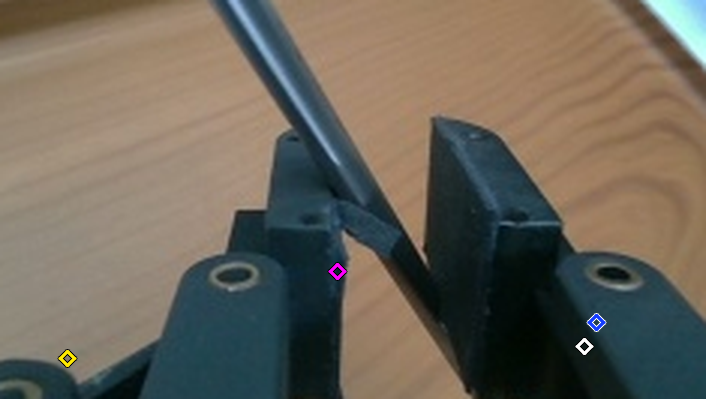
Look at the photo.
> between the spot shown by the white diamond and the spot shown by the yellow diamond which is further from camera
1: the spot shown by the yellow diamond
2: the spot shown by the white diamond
1
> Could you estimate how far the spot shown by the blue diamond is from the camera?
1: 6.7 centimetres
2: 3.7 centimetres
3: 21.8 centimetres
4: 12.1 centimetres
1
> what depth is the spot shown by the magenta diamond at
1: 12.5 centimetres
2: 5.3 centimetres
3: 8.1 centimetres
3
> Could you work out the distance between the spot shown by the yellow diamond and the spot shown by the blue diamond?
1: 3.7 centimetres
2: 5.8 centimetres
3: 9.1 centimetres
3
